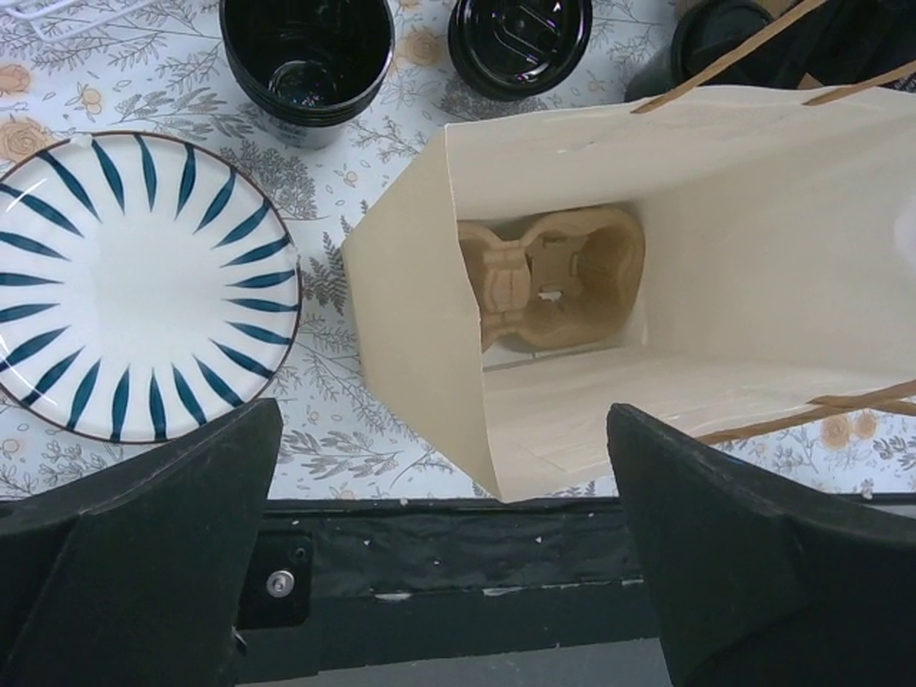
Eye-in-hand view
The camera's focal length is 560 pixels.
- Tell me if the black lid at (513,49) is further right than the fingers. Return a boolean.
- True
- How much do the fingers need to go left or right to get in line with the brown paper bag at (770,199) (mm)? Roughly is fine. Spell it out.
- Right by one hundred eighty-one millimetres
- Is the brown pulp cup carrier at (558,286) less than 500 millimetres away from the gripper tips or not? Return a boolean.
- True
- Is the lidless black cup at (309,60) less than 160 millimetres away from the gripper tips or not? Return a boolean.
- False
